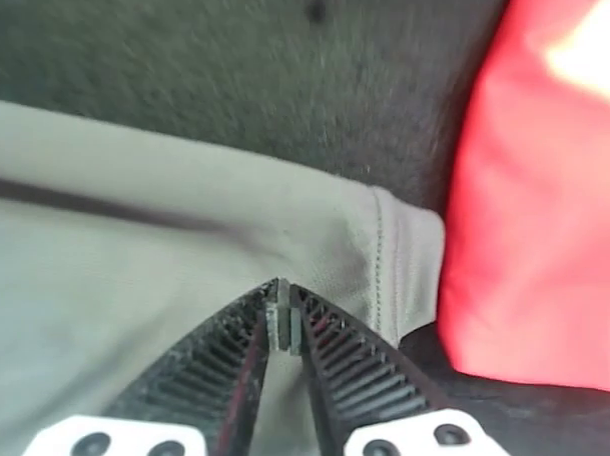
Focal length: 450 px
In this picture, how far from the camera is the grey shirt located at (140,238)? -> 6 in.
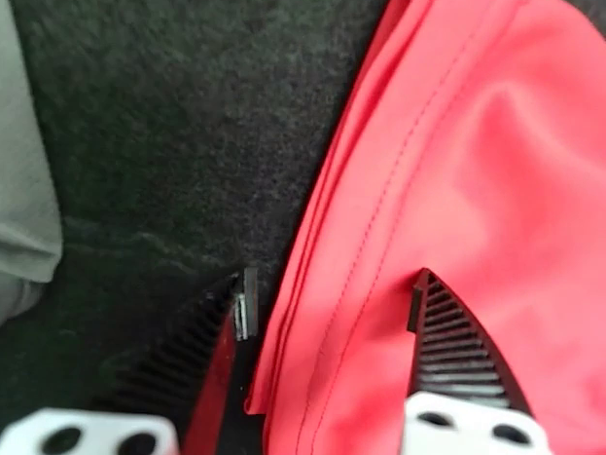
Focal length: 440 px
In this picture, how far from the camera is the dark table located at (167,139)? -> 4 in.
